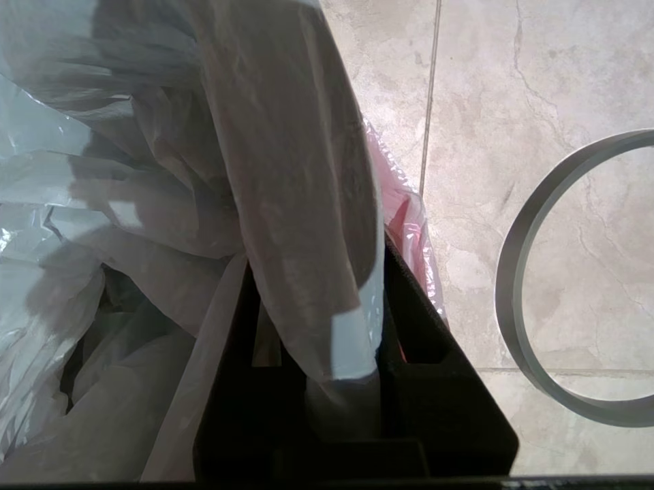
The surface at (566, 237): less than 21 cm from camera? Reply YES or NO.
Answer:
NO
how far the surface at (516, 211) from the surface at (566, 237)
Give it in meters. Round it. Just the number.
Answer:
0.04
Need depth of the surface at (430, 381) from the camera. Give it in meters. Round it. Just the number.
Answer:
0.07
